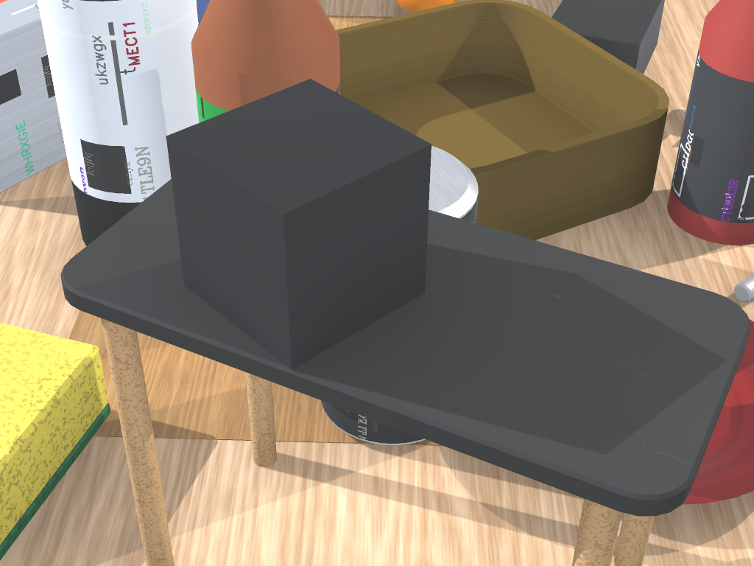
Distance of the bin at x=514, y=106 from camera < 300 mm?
No
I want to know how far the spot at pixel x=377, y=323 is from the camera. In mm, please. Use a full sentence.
In camera coordinates, the spot at pixel x=377, y=323 has a depth of 329 mm.
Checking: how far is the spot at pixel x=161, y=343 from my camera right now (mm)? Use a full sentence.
Along the camera's viewing axis, the spot at pixel x=161, y=343 is 547 mm out.
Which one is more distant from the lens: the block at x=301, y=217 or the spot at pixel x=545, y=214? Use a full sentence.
In terms of distance to the camera, between the block at x=301, y=217 and the spot at pixel x=545, y=214 the larger belongs to the spot at pixel x=545, y=214.
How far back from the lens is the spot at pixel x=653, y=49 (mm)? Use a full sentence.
Along the camera's viewing axis, the spot at pixel x=653, y=49 is 806 mm out.
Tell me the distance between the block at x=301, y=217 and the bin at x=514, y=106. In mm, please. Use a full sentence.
distance from the block at x=301, y=217 to the bin at x=514, y=106 is roughly 476 mm
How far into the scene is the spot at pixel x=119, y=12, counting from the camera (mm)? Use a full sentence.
In camera coordinates, the spot at pixel x=119, y=12 has a depth of 512 mm.
